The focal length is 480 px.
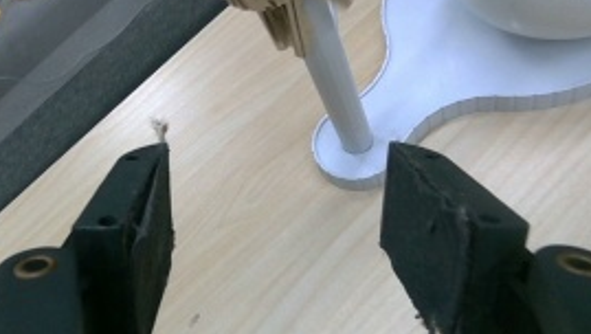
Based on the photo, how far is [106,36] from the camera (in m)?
1.40

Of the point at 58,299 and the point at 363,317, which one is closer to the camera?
the point at 58,299

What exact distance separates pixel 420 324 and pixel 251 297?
0.10 meters

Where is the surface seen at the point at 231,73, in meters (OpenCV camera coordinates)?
(-0.052, -0.075, 0.377)

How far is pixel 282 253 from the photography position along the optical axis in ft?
0.98

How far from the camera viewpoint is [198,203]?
1.087ft

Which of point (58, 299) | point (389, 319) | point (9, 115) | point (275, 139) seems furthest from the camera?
point (9, 115)

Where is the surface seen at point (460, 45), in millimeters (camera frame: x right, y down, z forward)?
(103, -77, 310)

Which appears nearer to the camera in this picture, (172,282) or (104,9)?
(172,282)

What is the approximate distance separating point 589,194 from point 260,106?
0.21 m

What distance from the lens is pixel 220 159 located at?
1.123 ft

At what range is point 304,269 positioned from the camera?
0.29 meters

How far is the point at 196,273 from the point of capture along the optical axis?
1.012 ft

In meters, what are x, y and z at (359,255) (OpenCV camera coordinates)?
(0.036, 0.051, 0.284)

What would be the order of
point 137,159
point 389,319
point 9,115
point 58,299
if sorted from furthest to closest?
point 9,115, point 389,319, point 137,159, point 58,299

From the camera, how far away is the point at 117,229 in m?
0.07

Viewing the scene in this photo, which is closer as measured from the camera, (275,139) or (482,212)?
(482,212)

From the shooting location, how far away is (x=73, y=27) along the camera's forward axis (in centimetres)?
147.1

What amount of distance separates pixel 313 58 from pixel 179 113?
0.602 ft

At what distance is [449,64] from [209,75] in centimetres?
18.3

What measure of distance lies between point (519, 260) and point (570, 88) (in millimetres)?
241

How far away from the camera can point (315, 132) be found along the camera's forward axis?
0.31 metres

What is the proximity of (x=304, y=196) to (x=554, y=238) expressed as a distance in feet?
0.45
